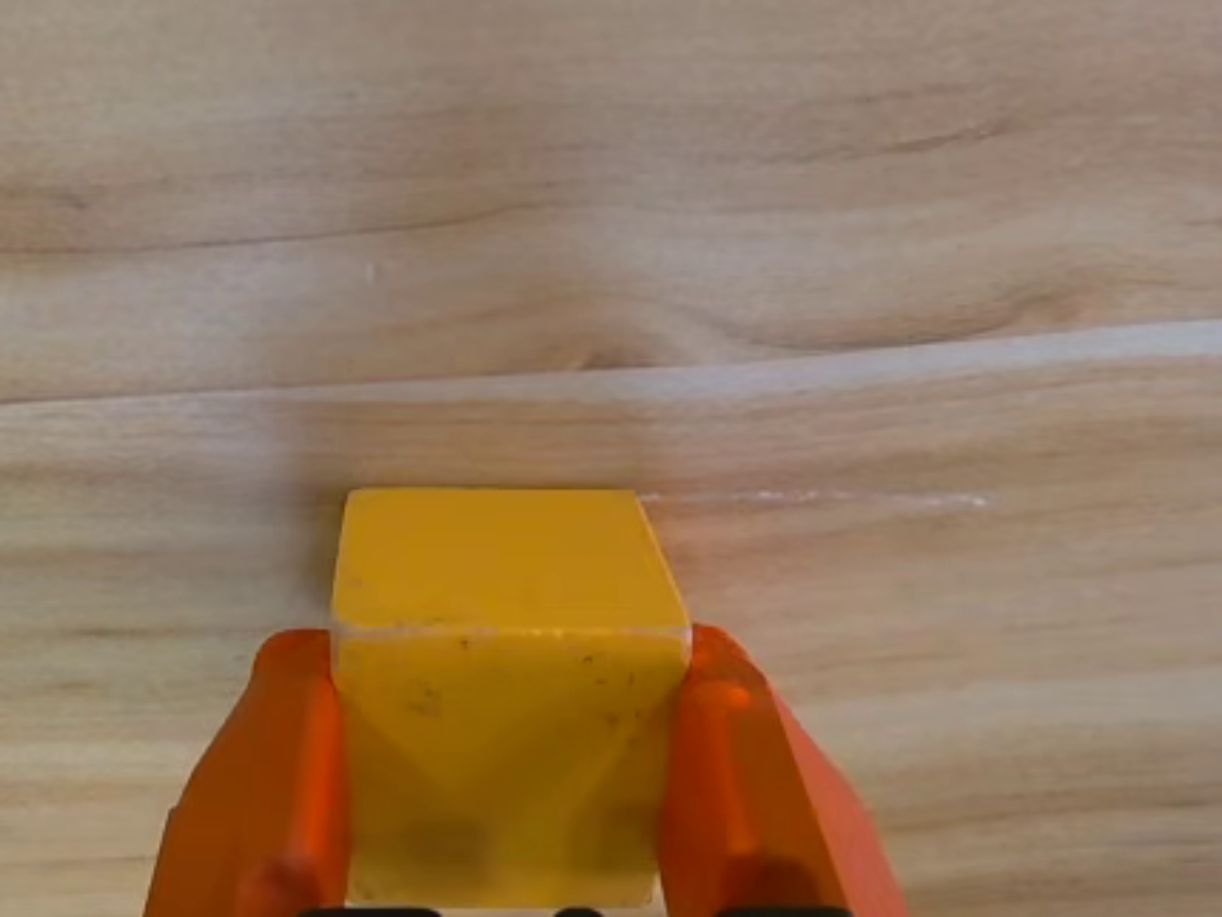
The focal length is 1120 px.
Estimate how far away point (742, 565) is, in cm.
15.9
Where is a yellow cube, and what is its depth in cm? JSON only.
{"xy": [514, 639], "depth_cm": 12.1}
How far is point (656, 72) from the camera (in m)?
0.13
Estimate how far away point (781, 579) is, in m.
0.16
